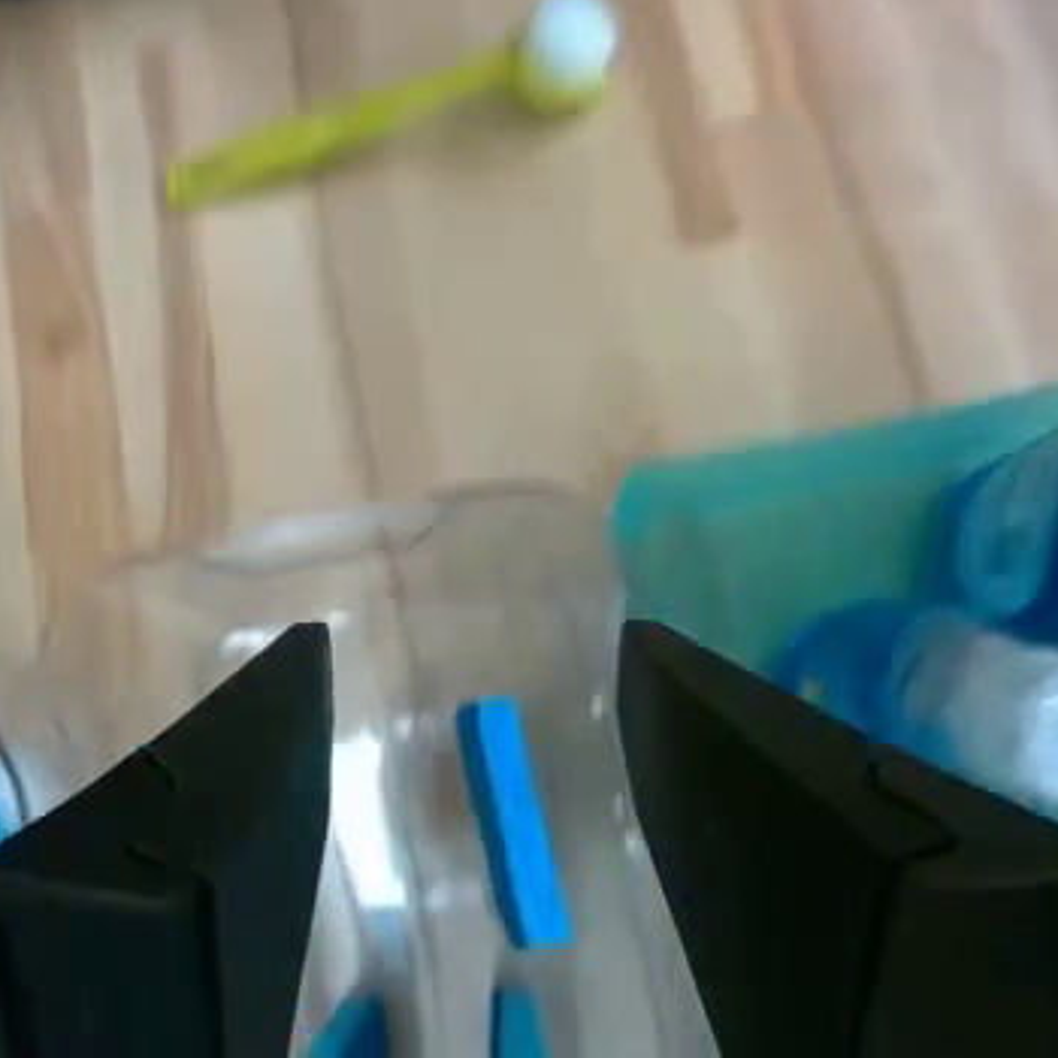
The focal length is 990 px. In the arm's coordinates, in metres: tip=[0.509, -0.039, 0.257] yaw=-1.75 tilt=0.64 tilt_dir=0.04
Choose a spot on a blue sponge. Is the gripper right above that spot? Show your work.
Blue sponge: pixel (506, 802)
Spot straight below the gripper: (552, 745)
Error right in the image ~ -0.010 m
Error up in the image ~ -0.018 m
Image right, in the arm's axes = (cos(yaw), sin(yaw)) = (cos(-1.75), sin(-1.75)) = (-0.178, -0.984)
Image up, in the arm's axes = (-sin(yaw), cos(yaw)) = (0.984, -0.178)
Move = error right * image right + error up * image up = -0.010 * (-0.178, -0.984) + (-0.018) * (0.984, -0.178) = (-0.016, 0.013) m
Goal = tip + move = (0.509, -0.039) + (-0.016, 0.013) = (0.493, -0.026) m
Distance to move = sqrt((-0.016)**2 + 0.013**2) = 0.021 m
Lined up (within 0.02 m)? 0.021 >= 0.02, so no
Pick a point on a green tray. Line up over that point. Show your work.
Green tray: pixel (775, 530)
Spot straight below the gripper: (552, 745)
Error right in the image ~ 0.086 m
Error up in the image ~ 0.077 m
Image right, in the arm's axes = (cos(yaw), sin(yaw)) = (cos(-1.75), sin(-1.75)) = (-0.178, -0.984)
Image up, in the arm's axes = (-sin(yaw), cos(yaw)) = (0.984, -0.178)
Move = error right * image right + error up * image up = 0.086 * (-0.178, -0.984) + 0.077 * (0.984, -0.178) = (0.060, -0.098) m
Goal = tip + move = (0.509, -0.039) + (0.060, -0.098) = (0.569, -0.137) m
Distance to move = sqrt(0.060**2 + (-0.098)**2) = 0.115 m
Lined up before the move (within 0.02 m)? 0.115 >= 0.02, so no
